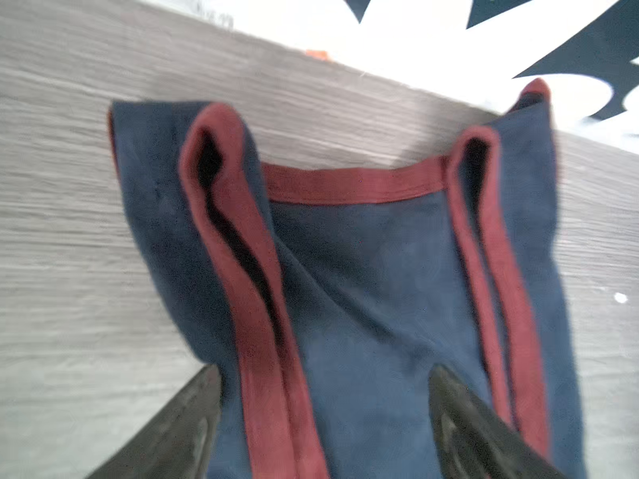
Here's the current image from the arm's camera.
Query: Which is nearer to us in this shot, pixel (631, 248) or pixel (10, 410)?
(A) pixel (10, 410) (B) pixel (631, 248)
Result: (A) pixel (10, 410)
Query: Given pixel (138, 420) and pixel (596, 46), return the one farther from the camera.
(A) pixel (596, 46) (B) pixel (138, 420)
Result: (A) pixel (596, 46)
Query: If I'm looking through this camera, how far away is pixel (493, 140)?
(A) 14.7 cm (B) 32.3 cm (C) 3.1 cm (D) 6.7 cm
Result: (A) 14.7 cm
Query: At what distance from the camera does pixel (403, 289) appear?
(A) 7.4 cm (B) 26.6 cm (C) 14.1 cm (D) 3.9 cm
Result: (C) 14.1 cm
